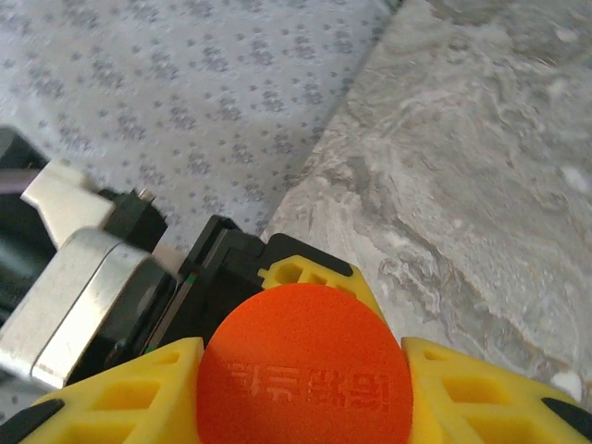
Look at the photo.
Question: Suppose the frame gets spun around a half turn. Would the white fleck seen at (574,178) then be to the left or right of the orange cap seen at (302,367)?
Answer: left

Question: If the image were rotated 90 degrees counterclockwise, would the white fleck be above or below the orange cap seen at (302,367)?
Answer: above

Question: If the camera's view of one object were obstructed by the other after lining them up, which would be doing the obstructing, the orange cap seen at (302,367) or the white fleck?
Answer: the orange cap

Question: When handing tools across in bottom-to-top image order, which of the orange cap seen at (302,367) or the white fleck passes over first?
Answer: the orange cap

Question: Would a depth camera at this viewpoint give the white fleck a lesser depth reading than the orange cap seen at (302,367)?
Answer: no

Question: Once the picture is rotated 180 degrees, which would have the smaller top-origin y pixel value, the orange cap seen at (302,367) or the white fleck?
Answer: the orange cap

